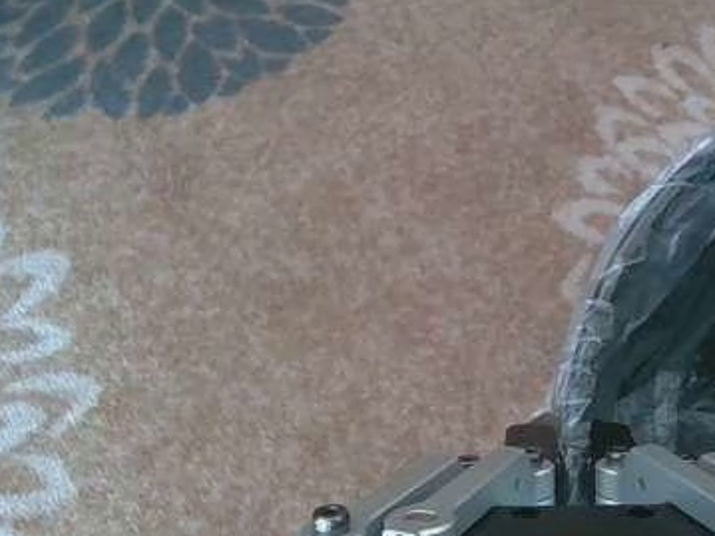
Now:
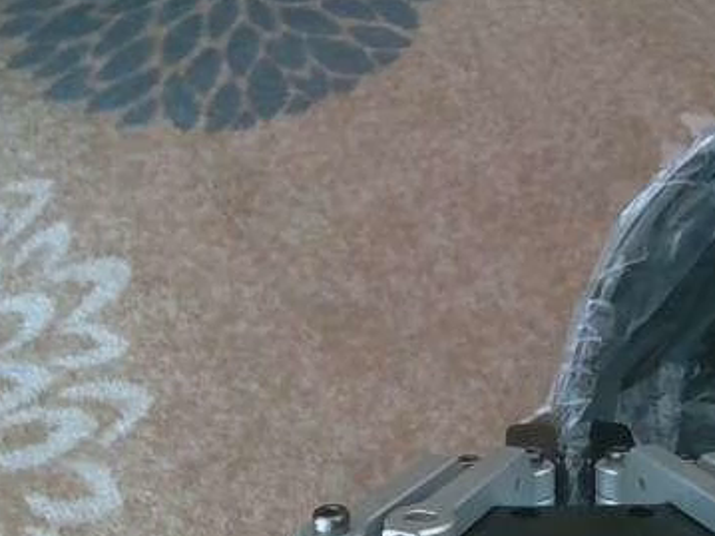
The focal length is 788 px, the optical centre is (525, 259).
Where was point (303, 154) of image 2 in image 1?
[239, 136]
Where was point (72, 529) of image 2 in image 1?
[27, 521]
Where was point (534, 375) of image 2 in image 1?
[483, 339]
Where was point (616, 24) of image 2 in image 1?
out of view
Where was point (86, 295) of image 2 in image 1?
[25, 290]
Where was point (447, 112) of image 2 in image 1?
[382, 87]
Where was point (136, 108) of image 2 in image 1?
[63, 98]
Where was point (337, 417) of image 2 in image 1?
[289, 393]
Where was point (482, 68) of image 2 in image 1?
[415, 41]
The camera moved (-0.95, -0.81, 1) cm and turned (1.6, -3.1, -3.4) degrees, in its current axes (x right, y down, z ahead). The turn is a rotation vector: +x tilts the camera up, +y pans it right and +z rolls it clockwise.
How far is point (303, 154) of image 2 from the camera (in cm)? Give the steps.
Match in image 1: (239, 136)
Lens distortion: small
With the camera's turn undone = (239, 136) rotated by (-1.6, 3.1, 3.4) degrees = (294, 145)
Parallax in x = 294 - 303 = -9 px, too small to triangulate
Depth ~ 58.3 cm
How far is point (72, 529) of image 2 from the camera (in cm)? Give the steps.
Match in image 1: (27, 521)
Lens distortion: small
With the camera's turn undone = (27, 521) rotated by (-1.6, 3.1, 3.4) degrees = (66, 509)
Parallax in y = 509 - 529 = -20 px
Pixels from centre = 509 - 259 = 250 px
Depth = (focal length * move down - pixels from centre * move ahead) / parallax = (788 * (-0.81) - 250 * 1) / (-20) = (-638.28 - 250) / (-20) = -888.28 / (-20) = 44.4 cm
